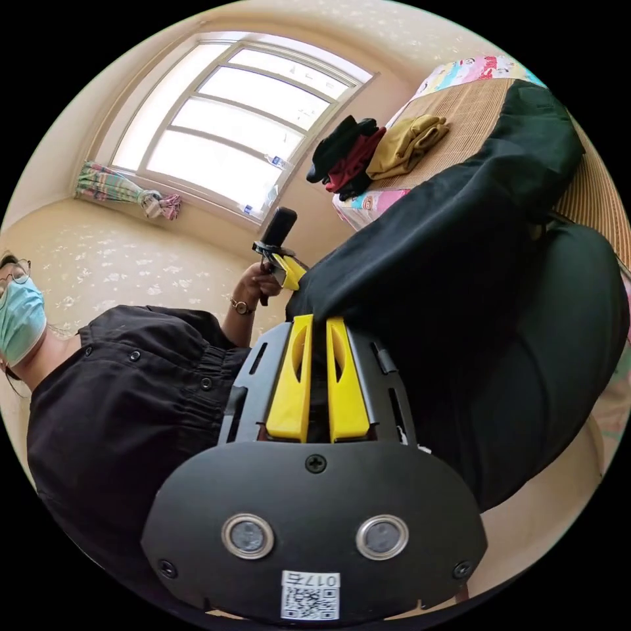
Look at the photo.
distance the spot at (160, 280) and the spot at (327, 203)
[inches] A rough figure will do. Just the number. 48
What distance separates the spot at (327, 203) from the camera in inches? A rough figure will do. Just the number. 49
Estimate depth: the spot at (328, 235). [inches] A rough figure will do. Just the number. 55
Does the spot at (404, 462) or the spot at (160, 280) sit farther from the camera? spot at (160, 280)
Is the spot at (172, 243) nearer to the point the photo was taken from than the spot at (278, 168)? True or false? True
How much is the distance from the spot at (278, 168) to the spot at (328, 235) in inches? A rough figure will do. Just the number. 27
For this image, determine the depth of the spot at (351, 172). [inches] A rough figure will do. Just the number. 21
